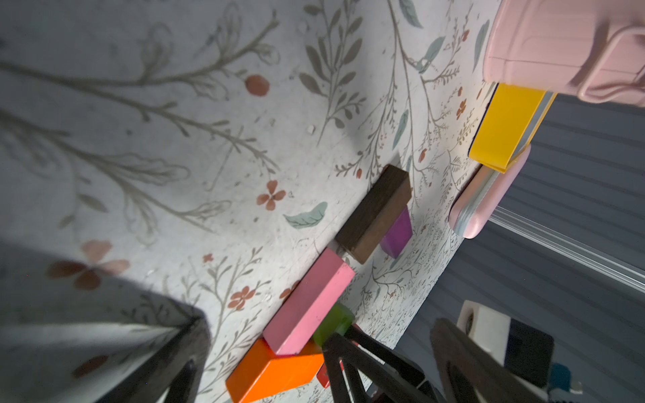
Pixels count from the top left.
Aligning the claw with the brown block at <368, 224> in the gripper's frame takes 0.028 m right and 0.014 m up.
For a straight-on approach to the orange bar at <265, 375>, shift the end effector 0.031 m left and 0.049 m down.
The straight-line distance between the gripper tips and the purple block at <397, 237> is 0.111 m.
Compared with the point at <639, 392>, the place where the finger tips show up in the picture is higher.
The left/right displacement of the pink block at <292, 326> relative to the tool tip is 0.017 m left.
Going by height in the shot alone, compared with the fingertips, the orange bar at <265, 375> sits lower.
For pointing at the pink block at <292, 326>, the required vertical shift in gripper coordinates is down.
